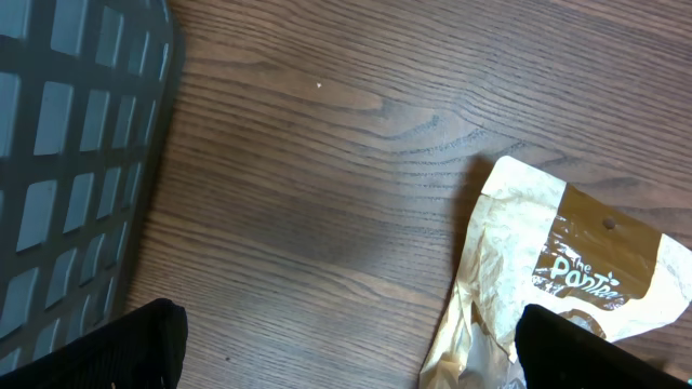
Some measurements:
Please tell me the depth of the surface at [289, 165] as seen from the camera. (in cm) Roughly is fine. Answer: 24 cm
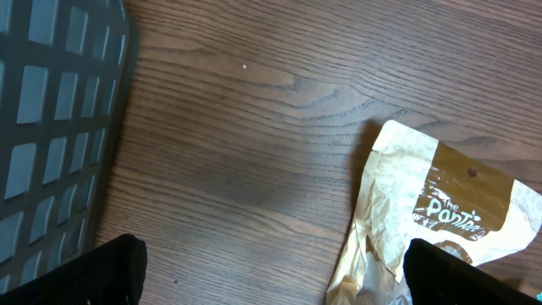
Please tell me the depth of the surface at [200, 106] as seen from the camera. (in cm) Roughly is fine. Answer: 24 cm
